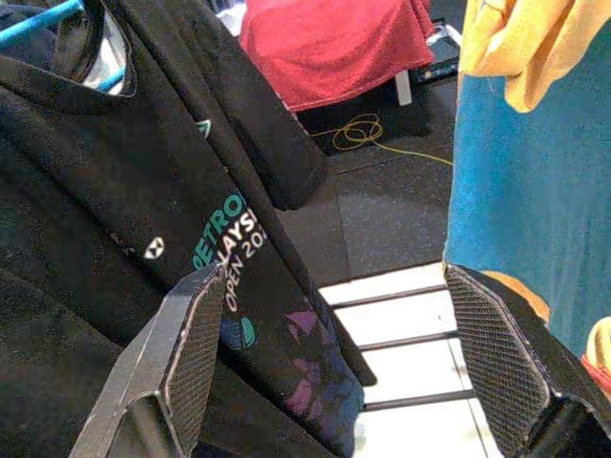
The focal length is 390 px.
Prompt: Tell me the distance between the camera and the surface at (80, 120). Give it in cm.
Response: 25.6 cm.

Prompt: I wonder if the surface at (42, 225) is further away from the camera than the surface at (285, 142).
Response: No.

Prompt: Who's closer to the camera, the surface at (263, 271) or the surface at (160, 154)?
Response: The surface at (160, 154).

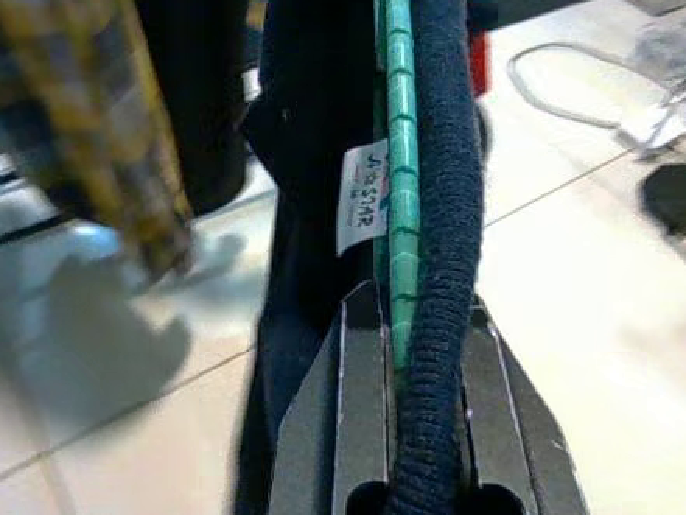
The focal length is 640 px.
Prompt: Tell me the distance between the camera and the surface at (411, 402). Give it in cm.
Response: 7.1 cm.

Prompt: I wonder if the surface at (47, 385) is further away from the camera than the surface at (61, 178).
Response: Yes.

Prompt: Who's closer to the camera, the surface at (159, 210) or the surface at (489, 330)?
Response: The surface at (489, 330).

